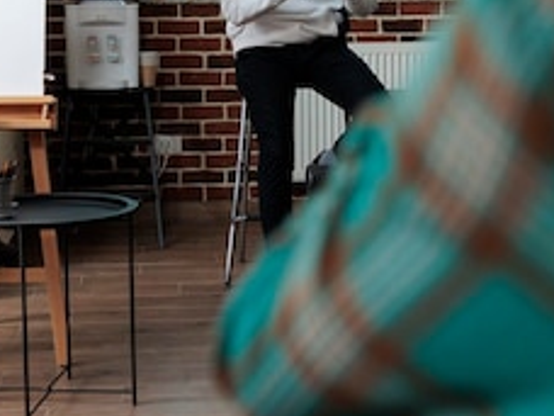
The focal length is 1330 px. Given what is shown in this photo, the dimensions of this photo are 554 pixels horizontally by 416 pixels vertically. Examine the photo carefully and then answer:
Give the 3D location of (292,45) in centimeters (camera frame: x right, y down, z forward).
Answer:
(5, -54, 435)

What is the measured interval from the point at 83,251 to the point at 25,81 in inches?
55.9

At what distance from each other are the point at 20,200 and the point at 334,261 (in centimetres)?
282

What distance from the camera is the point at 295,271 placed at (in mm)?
584

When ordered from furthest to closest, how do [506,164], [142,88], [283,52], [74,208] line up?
[142,88], [283,52], [74,208], [506,164]

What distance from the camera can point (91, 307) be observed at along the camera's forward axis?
423cm

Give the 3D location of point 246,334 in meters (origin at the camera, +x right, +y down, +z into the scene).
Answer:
(-0.01, 0.06, 0.61)

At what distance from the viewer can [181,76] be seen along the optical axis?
5.90m

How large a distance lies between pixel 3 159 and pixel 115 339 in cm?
135

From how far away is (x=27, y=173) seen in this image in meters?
5.45

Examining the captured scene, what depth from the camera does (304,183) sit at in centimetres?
577

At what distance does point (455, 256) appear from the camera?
1.71 feet

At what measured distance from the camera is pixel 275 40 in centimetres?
433

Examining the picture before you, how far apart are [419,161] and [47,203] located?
284 centimetres

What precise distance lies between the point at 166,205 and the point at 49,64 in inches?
31.9

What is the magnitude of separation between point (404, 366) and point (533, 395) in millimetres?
53

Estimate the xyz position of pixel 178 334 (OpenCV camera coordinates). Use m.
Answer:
(-0.28, 0.36, 3.89)

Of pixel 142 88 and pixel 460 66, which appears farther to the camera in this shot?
pixel 142 88

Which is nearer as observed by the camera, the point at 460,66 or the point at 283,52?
the point at 460,66

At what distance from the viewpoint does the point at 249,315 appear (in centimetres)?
62

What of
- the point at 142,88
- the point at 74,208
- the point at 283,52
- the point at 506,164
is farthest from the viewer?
the point at 142,88

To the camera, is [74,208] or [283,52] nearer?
[74,208]

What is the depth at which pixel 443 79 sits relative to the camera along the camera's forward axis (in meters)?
0.52
